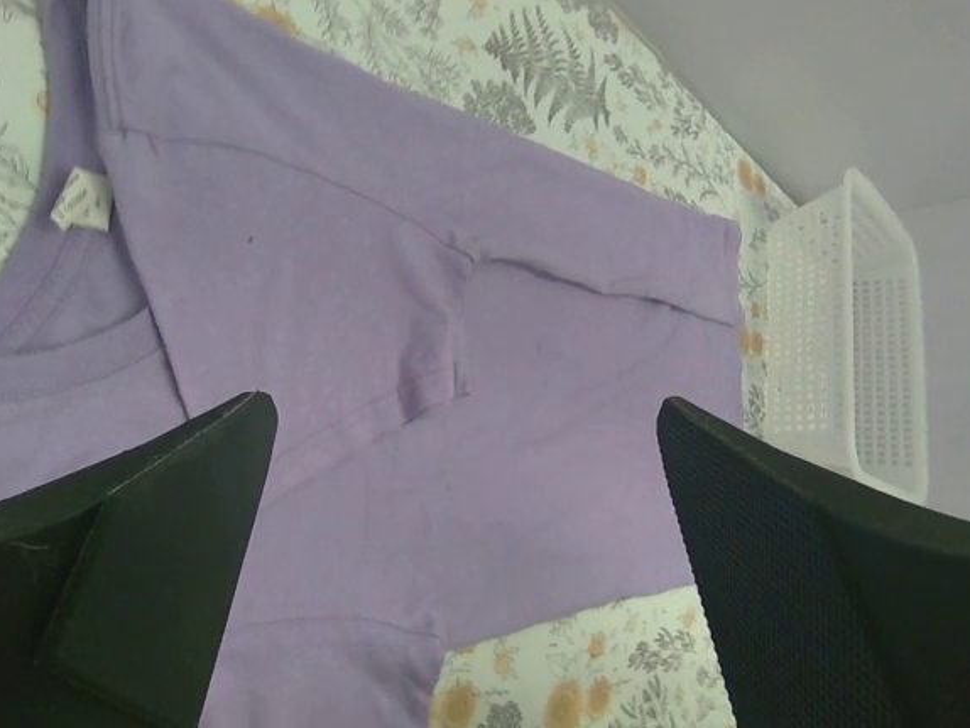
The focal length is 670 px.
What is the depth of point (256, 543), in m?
0.330
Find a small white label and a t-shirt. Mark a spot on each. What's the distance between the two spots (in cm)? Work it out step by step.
Small white label: pixel (83, 205), depth ≈ 28.6 cm
T-shirt: pixel (470, 315), depth ≈ 44.6 cm
Gap across the image ≈ 17.5 cm
Depth gap = 44.6 − 28.6 = 16.0 cm
Distance = √(gap across the image² + depth gap²) = √(17.5² + 16.0²) = 23.7 cm
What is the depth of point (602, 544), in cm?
51.9
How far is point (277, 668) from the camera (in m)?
0.331
